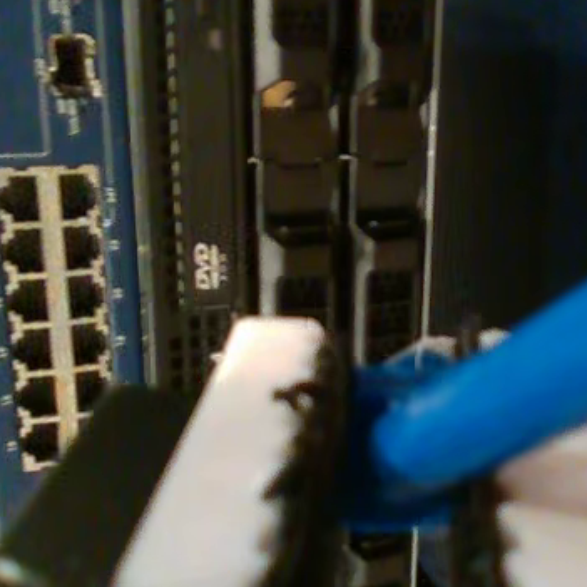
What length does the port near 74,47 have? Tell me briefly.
Lengthwise, the port near 74,47 comes in at around 1.6 centimeters.
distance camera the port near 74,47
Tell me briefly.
The port near 74,47 sits 26.5 centimeters from the camera.
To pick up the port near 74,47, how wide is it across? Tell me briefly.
The span of the port near 74,47 from edge to edge is 1.1 centimeters.
